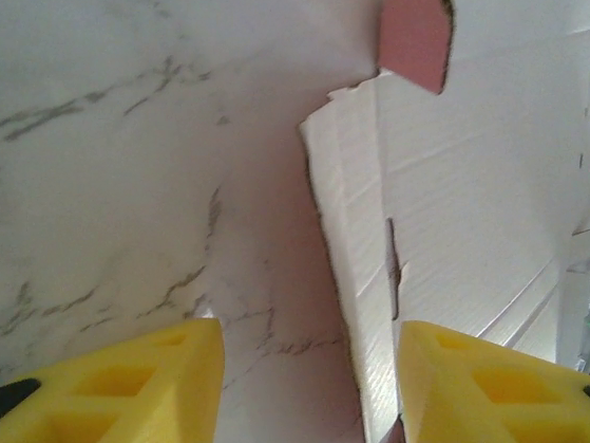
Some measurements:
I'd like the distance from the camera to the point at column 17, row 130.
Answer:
Roughly 2.6 in from the viewpoint.
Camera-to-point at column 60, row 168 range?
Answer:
Roughly 2.8 in.
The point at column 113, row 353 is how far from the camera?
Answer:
I'd say 3.0 in.
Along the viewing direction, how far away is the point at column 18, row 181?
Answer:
I'd say 2.7 in.
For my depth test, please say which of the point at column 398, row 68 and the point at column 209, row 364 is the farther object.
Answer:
Probably the point at column 398, row 68.
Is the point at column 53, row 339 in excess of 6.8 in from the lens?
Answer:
No.
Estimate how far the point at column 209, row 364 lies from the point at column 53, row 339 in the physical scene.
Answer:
It comes to 1.1 in.
